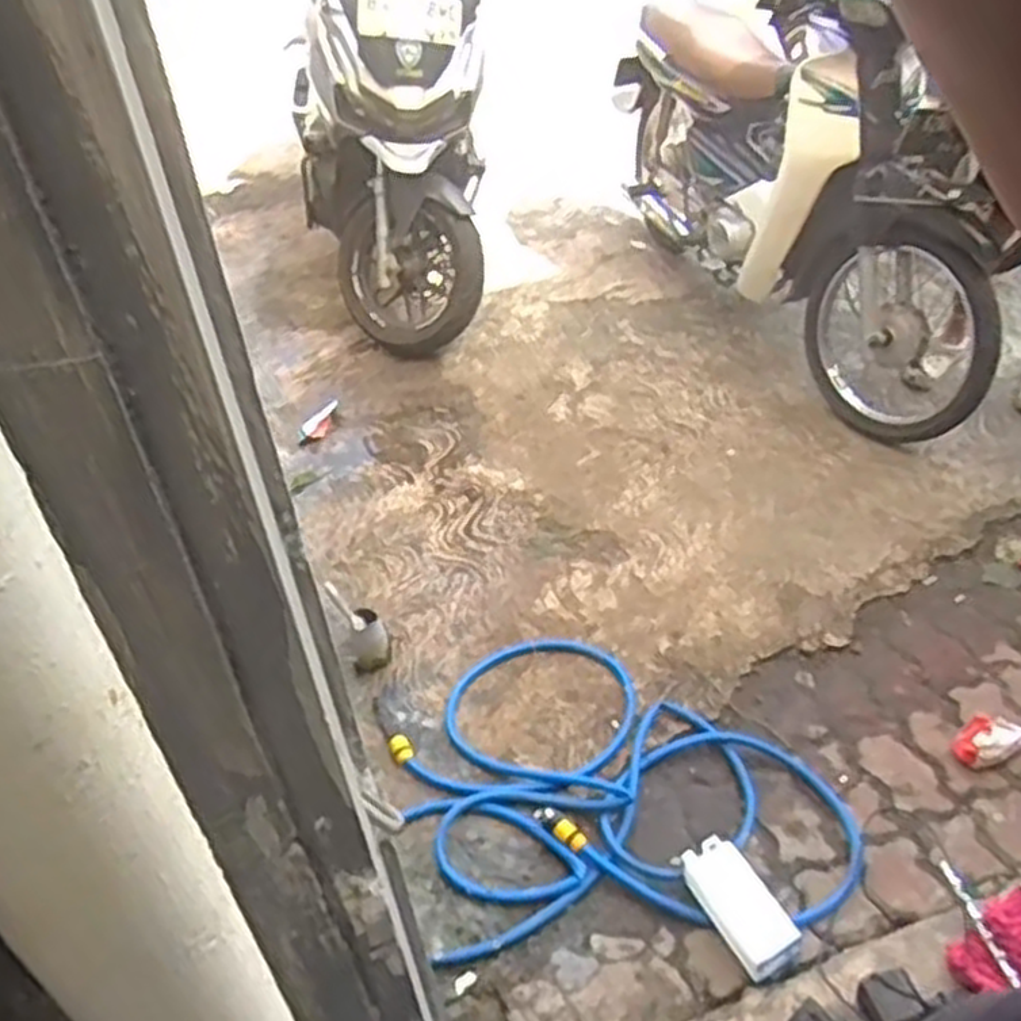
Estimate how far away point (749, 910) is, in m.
1.553
